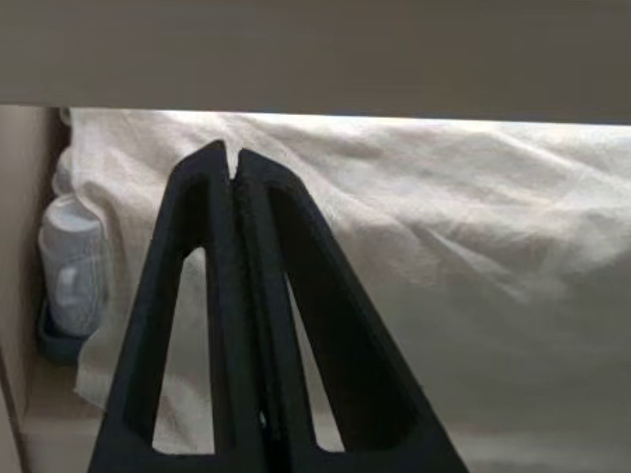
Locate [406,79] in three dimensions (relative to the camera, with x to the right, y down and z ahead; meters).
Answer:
(0.052, -0.094, 0.560)

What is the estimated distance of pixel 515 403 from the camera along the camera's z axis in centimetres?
89.1

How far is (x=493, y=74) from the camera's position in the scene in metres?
0.560

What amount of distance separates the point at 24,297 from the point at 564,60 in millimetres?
511

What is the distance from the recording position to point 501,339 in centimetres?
86.9

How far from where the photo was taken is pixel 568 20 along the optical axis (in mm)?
536

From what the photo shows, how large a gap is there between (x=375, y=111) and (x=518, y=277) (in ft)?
1.060

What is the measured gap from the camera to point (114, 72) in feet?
1.791

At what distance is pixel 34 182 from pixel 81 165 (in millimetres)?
47

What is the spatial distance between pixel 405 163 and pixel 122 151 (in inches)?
10.37

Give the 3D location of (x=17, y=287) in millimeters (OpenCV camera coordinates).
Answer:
(-264, 46, 778)

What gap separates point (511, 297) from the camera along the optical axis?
853 mm

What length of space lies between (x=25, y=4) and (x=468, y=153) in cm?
47.6

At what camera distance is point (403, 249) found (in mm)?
841

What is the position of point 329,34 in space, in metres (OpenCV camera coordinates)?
(0.006, -0.117, 0.533)

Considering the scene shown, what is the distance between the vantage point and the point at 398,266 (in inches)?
33.22

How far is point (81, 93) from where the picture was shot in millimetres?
555
